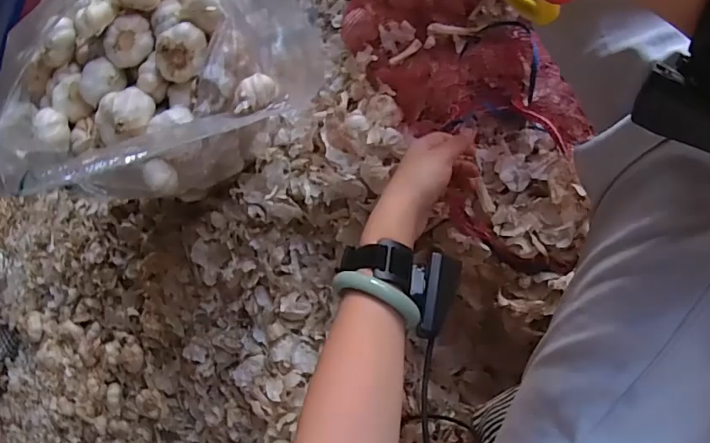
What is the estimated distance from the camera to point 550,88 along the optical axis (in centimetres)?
55.0

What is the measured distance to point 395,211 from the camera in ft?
1.388

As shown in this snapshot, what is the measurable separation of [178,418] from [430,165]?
73.6 cm

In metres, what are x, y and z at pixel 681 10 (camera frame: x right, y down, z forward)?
(0.120, -0.088, 0.161)

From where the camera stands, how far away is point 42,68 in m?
0.510

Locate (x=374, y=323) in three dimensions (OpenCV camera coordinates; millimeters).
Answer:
(14, 75, 378)

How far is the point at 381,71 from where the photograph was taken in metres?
0.663

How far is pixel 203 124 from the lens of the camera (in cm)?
44.7

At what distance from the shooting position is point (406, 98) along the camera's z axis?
25.72 inches

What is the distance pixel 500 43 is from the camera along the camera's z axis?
588mm

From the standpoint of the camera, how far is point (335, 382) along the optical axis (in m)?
0.352

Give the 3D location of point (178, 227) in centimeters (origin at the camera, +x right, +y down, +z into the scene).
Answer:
(-29.6, 0.3, 84.1)

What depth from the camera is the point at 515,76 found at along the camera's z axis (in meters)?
0.591
